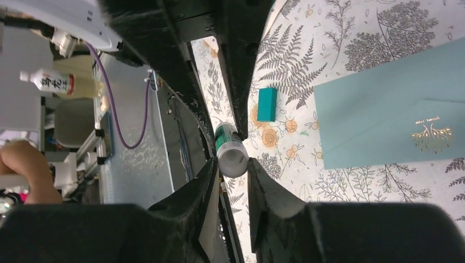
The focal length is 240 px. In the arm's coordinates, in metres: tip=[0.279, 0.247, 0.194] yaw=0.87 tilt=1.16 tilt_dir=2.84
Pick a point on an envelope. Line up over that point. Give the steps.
Envelope: at (391, 108)
Where the gripper would land: (338, 163)
Offset right in the picture ≈ 0.060 m
Offset up in the picture ≈ 0.059 m
Picture right, in the arm's axes = (cos(yaw), sin(yaw)) = (cos(0.87), sin(0.87)) = (0.645, 0.764)
Picture up, in the arm's axes = (-sin(yaw), cos(yaw)) = (-0.764, 0.645)
Move = offset right × picture right + offset up × picture up = 0.060 × (0.645, 0.764) + 0.059 × (-0.764, 0.645) = (-0.006, 0.084) m
Target = tip + move = (0.279, 0.247) + (-0.006, 0.084) = (0.273, 0.331) m
Distance to move = √((-0.006)² + 0.084²) = 0.084 m
Already lined up (within 0.02 m)? 0.084 ≥ 0.02, so no
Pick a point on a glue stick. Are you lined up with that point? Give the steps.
Glue stick: at (231, 152)
Where the gripper would land: (338, 163)
Offset right in the picture ≈ 0.006 m (as if seen from straight overhead; perspective puts the point's pixel left of the landing spot)
Offset up in the picture ≈ 0.007 m
Picture right, in the arm's axes = (cos(yaw), sin(yaw)) = (cos(0.87), sin(0.87)) = (0.645, 0.764)
Picture up, in the arm's axes = (-sin(yaw), cos(yaw)) = (-0.764, 0.645)
Move = offset right × picture right + offset up × picture up = 0.006 × (0.645, 0.764) + 0.007 × (-0.764, 0.645) = (-0.001, 0.009) m
Target = tip + move = (0.279, 0.247) + (-0.001, 0.009) = (0.278, 0.256) m
Distance to move = √((-0.001)² + 0.009²) = 0.009 m
Lined up (within 0.02 m)? 0.009 < 0.02, so yes
